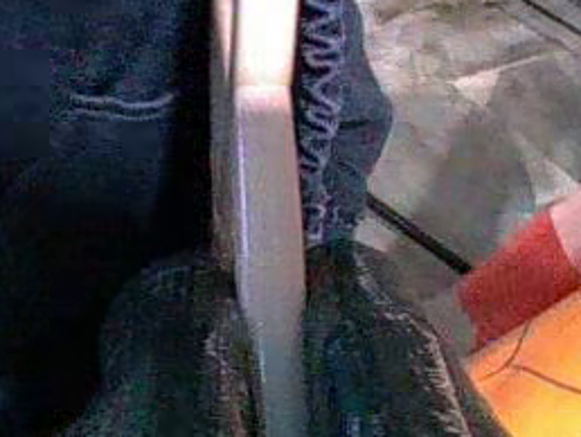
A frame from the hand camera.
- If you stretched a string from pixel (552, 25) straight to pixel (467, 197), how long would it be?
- Somewhere around 0.427 m.
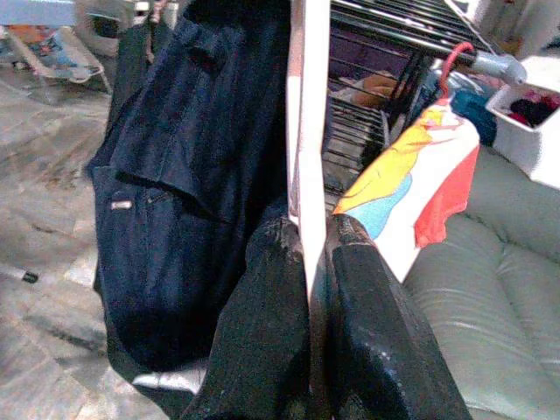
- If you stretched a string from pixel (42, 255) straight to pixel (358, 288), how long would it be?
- Somewhere around 1.121 m.
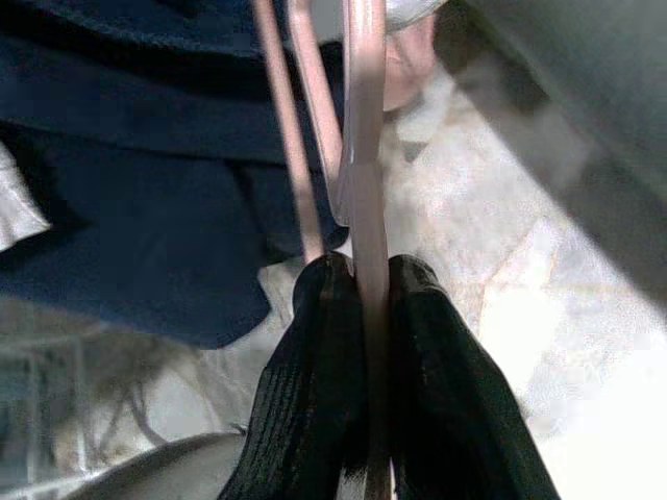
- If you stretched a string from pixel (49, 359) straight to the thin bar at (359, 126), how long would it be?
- Somewhere around 1.280 m.
